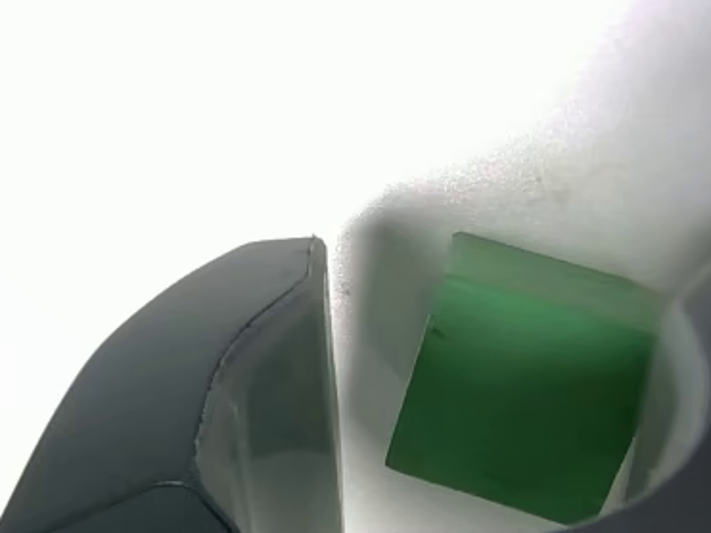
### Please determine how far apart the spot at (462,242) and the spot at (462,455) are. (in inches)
2 in

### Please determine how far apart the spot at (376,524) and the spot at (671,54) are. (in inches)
5 in

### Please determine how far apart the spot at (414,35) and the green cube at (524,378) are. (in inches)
3 in

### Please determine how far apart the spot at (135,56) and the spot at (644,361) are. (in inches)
5 in

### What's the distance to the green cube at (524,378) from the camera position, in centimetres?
13 cm

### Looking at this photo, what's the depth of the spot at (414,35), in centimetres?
16 cm

